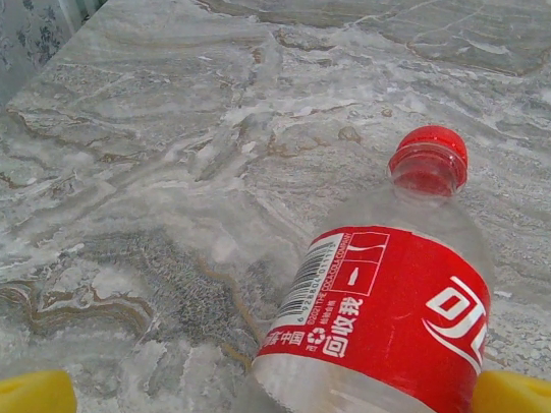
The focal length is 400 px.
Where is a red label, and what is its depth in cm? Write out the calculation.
Location: (384, 303)
Endpoints: (296, 276), (481, 353)
Span in pixels = sqrt((481 - 296)^2 + (353 - 276)^2) = 200 px
Real span ≈ 5.4 cm
Depth = focal length * real span / span in pixels = 400 * 5.4 / 200 = 10.8 cm
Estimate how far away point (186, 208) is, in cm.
20.7
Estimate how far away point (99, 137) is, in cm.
24.7
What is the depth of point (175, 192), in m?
0.214
